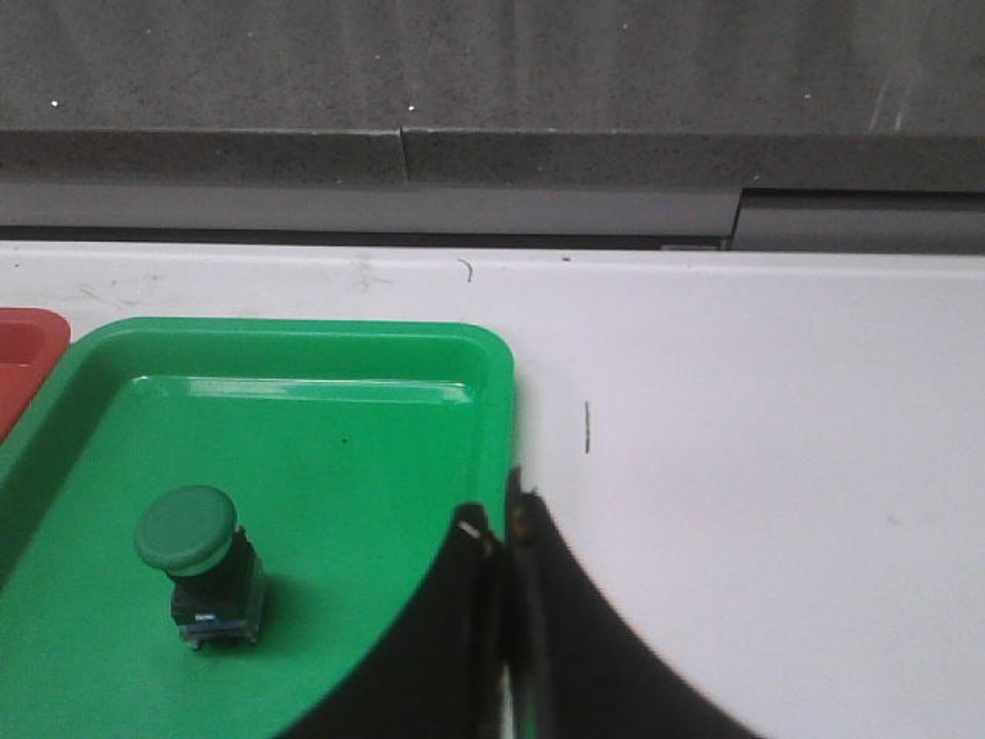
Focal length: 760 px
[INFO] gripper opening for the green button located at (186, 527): 35 mm
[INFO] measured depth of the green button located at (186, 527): 294 mm
